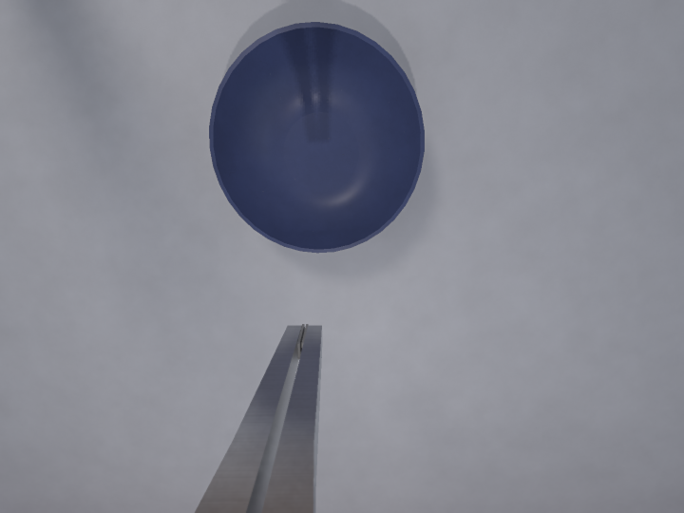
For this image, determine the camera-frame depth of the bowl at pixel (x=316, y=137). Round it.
25 cm, roughly.
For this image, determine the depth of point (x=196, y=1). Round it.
23 cm, roughly.
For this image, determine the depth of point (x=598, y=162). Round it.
26 cm, roughly.
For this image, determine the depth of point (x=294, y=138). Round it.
25 cm, roughly.
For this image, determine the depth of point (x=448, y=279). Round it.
29 cm, roughly.
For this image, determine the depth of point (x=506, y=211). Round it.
27 cm, roughly.
